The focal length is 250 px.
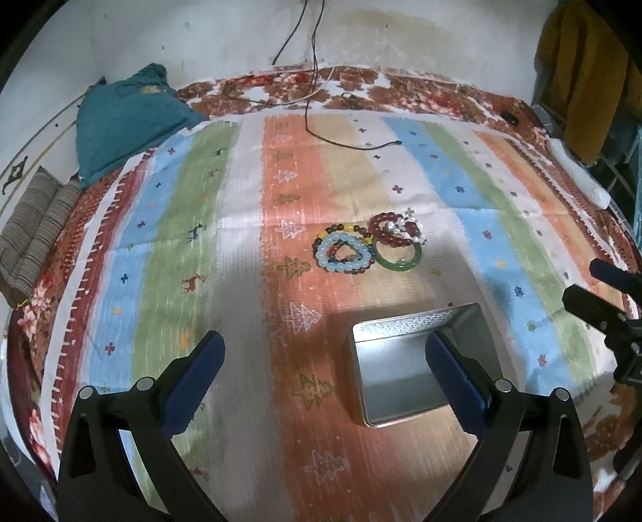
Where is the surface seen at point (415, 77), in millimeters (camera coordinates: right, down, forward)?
(365, -752, 731)

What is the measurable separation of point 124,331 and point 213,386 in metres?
0.16

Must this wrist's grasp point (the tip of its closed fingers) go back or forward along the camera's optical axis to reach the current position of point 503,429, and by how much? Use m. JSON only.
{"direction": "back", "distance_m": 0.087}

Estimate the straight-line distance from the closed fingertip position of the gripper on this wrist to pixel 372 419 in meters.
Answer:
0.15

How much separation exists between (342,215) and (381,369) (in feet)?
0.74

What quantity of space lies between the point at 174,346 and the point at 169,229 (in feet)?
0.64

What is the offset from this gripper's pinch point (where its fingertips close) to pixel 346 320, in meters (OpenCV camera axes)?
(0.024, 0.028, 0.142)

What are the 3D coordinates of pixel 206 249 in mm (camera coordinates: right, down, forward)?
(-165, -22, 316)

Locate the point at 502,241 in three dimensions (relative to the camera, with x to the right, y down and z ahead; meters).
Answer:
(0.315, -0.041, 0.355)

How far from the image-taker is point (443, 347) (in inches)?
3.65

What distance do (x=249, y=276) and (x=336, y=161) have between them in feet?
0.94

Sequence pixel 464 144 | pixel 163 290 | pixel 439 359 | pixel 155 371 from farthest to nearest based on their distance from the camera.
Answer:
pixel 464 144 > pixel 163 290 > pixel 155 371 > pixel 439 359

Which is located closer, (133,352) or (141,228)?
(133,352)

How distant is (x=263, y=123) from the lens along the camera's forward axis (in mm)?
530

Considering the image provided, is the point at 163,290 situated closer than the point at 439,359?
No

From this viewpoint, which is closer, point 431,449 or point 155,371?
point 431,449

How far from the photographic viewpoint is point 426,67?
2.383 feet

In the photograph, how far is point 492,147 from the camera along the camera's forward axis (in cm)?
58.1

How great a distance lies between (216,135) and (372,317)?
543 mm

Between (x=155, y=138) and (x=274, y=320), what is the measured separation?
617 millimetres

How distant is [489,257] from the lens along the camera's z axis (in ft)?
1.09

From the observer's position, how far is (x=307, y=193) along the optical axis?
1.275 ft

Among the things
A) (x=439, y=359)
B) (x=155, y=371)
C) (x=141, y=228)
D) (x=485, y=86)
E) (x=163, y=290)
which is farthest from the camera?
(x=485, y=86)

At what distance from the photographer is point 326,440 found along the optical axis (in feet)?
0.64

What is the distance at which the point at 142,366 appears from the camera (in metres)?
0.22

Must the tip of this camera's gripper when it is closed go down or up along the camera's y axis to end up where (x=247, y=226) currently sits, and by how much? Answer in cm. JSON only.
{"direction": "up", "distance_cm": 9.0}

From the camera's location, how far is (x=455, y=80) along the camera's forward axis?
29.93 inches
